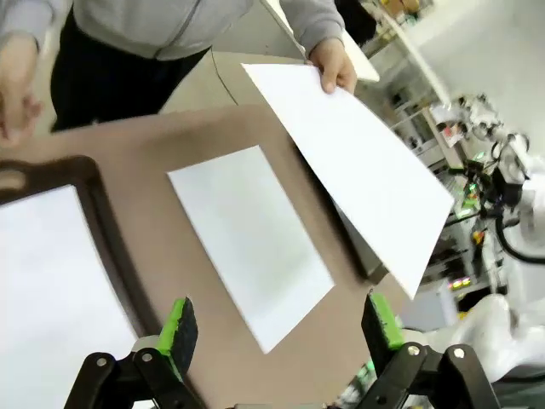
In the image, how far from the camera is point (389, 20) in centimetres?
271.7

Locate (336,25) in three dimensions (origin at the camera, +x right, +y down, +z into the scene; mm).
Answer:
(108, -293, 433)

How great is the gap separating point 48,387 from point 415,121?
16.073 ft

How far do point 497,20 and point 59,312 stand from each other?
200.31 inches

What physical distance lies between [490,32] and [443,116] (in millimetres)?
2854

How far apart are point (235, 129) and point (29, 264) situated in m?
0.423

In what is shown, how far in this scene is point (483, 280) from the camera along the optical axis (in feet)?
6.612

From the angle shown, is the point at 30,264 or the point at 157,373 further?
the point at 30,264

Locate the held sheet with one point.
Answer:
(358,170)

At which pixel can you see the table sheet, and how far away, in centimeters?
(251,239), 50.0 centimeters

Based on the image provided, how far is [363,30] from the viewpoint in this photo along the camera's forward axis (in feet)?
7.953

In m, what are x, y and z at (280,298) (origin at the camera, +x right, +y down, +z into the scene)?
(0.017, 0.155, 0.496)

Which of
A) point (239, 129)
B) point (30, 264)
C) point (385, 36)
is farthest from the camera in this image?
point (385, 36)

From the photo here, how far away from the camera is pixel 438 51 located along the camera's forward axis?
139.08 inches

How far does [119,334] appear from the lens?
31.4 centimetres

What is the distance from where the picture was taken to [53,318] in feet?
0.884

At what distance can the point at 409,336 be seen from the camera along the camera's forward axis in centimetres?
9.9

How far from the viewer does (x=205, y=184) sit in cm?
48.1

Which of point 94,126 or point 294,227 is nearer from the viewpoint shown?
point 94,126
